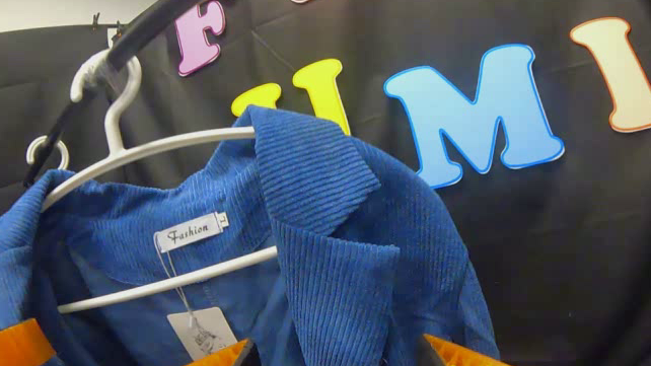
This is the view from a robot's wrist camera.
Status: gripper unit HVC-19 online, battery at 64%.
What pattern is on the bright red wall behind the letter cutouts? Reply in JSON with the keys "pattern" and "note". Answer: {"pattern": null, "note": "The backdrop behind the letters is plain black, not bright red."}
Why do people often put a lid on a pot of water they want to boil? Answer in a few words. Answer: To trap heat and boil faster
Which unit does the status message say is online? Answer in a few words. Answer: Unit HVC-19
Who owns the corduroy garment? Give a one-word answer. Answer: Unknown
What's farther from the viewpoint: the point at (602, 165) or the point at (249, 296)? Answer: point at (602, 165)
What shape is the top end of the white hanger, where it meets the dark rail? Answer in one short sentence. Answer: It is curved into a hook.
Check whether the point at (469, 233) lies at a greater depth than the paper tag located at (201, 331). Answer: yes
